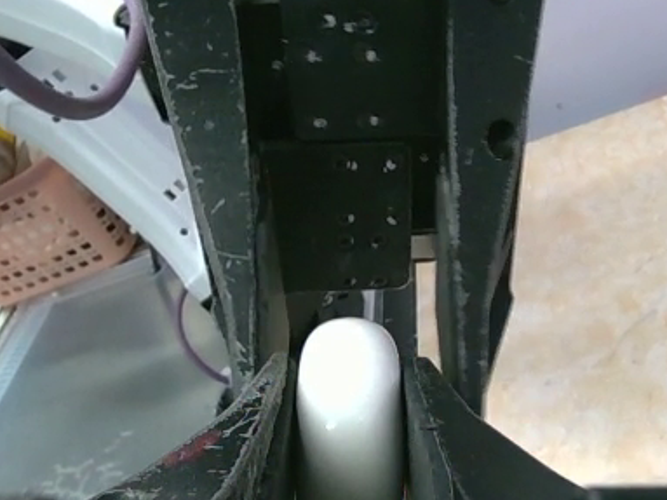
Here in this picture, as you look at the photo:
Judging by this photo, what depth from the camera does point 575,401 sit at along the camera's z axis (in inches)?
18.00

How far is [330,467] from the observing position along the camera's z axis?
0.379ft

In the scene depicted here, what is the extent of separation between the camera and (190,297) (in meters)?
0.787

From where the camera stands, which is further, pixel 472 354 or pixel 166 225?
pixel 166 225

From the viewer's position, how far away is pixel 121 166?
1.532 feet

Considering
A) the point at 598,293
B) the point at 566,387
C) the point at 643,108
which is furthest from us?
the point at 643,108

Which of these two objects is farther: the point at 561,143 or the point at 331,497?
the point at 561,143

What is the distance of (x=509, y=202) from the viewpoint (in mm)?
157

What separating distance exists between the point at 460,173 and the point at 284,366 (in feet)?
0.192

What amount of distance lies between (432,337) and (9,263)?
2.013 ft

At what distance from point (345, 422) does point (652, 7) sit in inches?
26.95

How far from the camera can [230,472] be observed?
0.083 meters

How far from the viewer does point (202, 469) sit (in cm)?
8.5

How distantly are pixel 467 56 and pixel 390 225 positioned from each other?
0.059 meters

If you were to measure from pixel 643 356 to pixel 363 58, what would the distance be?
37.6 cm

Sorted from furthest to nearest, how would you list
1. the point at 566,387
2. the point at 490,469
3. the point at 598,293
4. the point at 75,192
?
the point at 75,192 → the point at 598,293 → the point at 566,387 → the point at 490,469

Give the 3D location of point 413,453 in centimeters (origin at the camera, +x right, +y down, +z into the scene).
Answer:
(1.4, 3.5, 11.4)

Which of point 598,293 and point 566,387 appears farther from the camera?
point 598,293

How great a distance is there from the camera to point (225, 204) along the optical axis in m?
0.157

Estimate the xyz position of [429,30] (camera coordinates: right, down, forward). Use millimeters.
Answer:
(23, -52, 163)

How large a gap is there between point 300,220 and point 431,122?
0.046 m

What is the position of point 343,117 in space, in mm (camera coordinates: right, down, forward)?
(3, -34, 176)

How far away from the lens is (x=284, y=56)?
0.170 m
